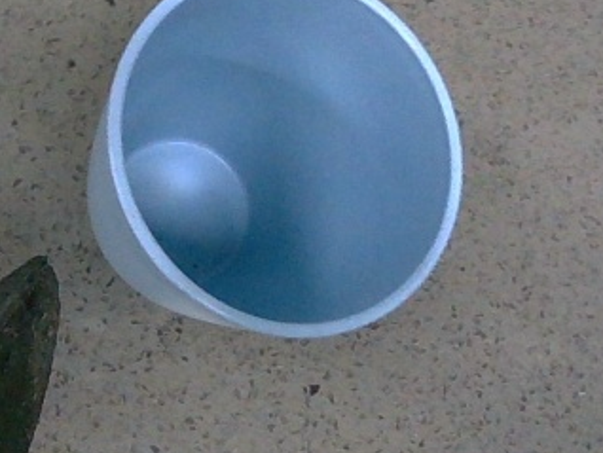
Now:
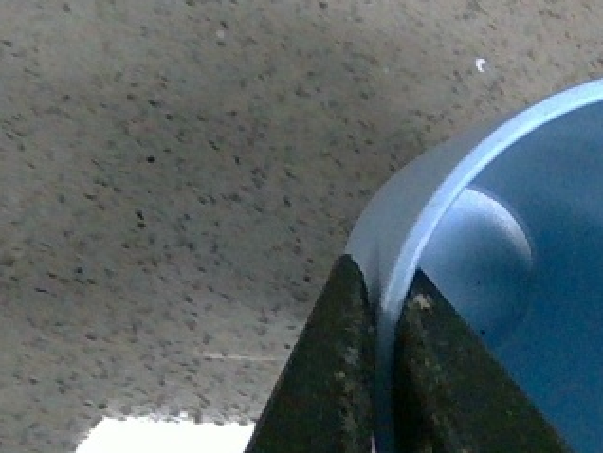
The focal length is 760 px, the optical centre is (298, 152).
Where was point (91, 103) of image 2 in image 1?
hidden
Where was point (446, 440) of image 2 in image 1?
on the gripper
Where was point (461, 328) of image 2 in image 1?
on the gripper
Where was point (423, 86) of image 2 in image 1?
out of view
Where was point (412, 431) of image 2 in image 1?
on the gripper
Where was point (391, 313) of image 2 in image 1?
on the gripper
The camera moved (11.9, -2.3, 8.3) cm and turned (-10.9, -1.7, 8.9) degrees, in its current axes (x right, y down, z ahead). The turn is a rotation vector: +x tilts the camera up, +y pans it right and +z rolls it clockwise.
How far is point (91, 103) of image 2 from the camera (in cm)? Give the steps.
Match in image 1: hidden, so can't triangulate
Depth ≈ 20.5 cm
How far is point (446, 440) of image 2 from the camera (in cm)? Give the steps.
Match in image 1: it moves with the camera, so can't triangulate
Depth ≈ 7.0 cm
